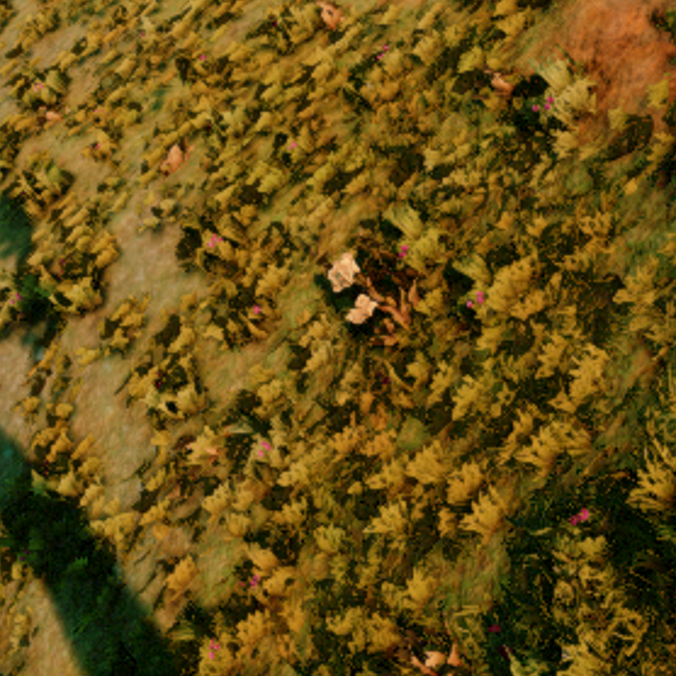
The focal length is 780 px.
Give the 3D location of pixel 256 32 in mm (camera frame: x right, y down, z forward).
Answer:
(-992, -3721, 9024)

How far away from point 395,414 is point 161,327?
294cm

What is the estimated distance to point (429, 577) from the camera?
14.7 feet

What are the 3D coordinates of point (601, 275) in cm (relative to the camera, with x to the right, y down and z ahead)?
(153, -37, 444)

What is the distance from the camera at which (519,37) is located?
623cm

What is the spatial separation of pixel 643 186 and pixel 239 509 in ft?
11.6

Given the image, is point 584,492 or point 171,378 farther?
point 171,378

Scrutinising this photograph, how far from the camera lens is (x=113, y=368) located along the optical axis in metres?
7.45

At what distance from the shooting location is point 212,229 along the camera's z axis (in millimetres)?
7386

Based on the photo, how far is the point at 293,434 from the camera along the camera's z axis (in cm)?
579

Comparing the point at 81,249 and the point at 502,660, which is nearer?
the point at 502,660

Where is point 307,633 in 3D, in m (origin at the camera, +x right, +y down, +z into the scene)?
(-0.17, 1.71, 5.00)

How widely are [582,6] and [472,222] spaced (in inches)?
79.9

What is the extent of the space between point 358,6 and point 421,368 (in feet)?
16.5

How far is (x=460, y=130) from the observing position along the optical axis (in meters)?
6.18

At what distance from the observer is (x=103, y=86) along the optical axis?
9839mm

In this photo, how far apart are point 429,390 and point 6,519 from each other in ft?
14.4

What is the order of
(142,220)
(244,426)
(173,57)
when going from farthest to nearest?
(173,57) > (142,220) > (244,426)

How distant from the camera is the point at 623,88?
16.3ft

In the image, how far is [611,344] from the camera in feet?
13.6

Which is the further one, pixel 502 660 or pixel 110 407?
pixel 110 407

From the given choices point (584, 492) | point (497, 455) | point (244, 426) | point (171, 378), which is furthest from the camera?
point (171, 378)

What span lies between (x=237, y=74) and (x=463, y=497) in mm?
5931
